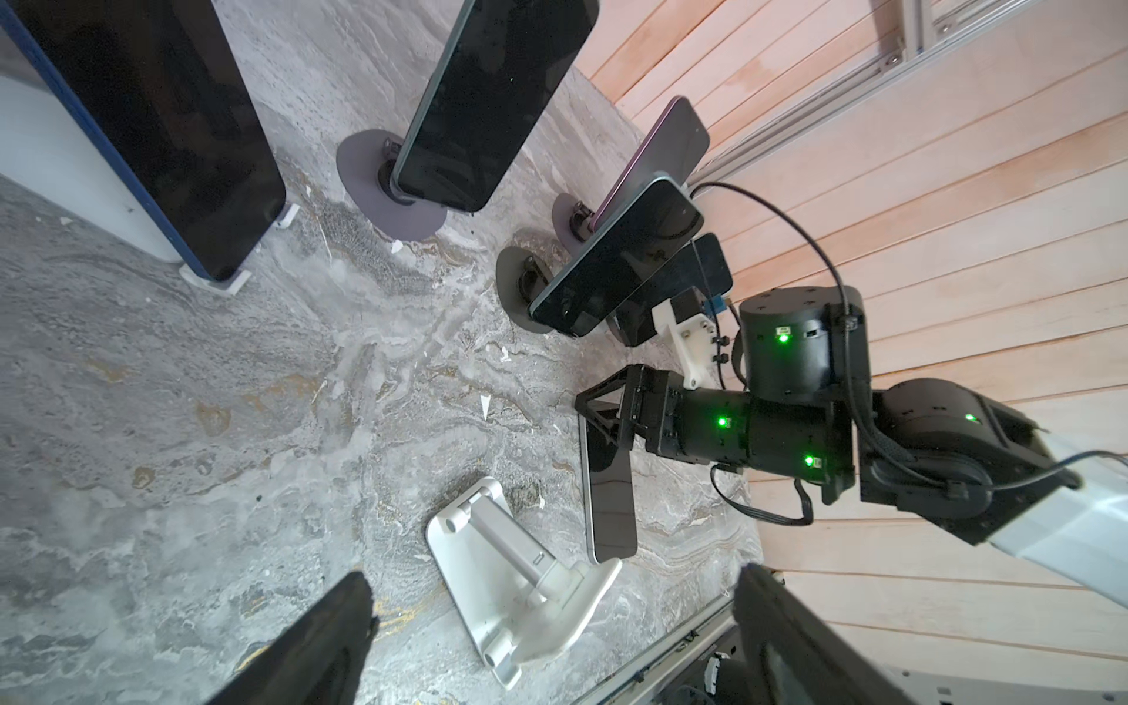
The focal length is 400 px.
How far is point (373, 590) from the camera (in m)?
0.234
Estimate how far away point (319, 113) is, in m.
0.279
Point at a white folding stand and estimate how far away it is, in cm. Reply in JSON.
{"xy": [499, 578], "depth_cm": 28.7}
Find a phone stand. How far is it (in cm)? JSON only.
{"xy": [409, 218], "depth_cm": 31.1}
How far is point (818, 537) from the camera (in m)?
0.663
